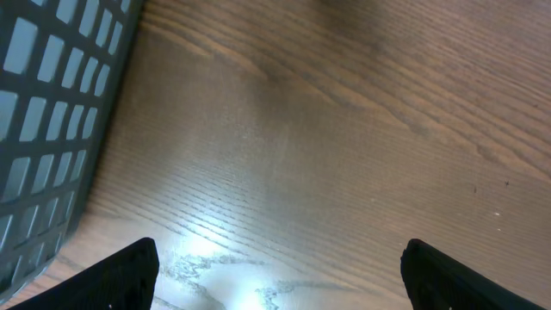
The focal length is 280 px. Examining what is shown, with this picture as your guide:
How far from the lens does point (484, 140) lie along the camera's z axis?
0.308m

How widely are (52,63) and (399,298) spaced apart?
1.222 feet

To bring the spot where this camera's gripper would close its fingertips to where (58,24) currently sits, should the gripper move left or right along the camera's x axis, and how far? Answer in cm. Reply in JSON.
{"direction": "left", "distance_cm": 12.4}

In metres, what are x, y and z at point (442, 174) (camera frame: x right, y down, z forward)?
(0.181, 0.021, 0.306)

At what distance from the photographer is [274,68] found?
0.291 meters

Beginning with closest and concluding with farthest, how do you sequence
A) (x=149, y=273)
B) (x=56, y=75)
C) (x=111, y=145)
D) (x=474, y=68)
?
(x=149, y=273) → (x=56, y=75) → (x=111, y=145) → (x=474, y=68)

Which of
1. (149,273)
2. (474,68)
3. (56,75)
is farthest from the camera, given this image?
(474,68)

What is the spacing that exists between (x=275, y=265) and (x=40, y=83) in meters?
0.250

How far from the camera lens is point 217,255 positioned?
11.57 inches

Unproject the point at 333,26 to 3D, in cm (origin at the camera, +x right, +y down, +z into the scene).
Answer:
(5.9, -13.6, 29.3)

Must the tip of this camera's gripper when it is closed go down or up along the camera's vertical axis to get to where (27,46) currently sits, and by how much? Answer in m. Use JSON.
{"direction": "up", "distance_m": 0.089}

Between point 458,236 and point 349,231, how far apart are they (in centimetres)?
12.5

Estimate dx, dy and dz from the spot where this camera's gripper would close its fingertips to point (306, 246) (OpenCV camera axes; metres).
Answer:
(0.032, 0.064, 0.204)

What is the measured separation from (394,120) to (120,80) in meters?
0.289

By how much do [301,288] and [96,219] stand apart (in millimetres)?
226

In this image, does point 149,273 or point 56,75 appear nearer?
point 149,273

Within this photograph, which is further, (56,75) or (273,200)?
(273,200)

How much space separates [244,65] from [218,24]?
0.050 metres

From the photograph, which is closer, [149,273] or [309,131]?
[149,273]

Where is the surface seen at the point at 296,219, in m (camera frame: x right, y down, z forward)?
(0.020, 0.068, 0.298)

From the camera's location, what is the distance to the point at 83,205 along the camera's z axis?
0.921 feet

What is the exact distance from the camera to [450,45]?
30.2 cm

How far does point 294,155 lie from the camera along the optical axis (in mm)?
295

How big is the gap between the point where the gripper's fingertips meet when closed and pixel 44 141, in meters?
0.176

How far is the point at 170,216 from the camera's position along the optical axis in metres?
0.289

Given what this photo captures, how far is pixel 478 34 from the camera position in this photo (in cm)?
30.4

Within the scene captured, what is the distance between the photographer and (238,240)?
0.295 meters
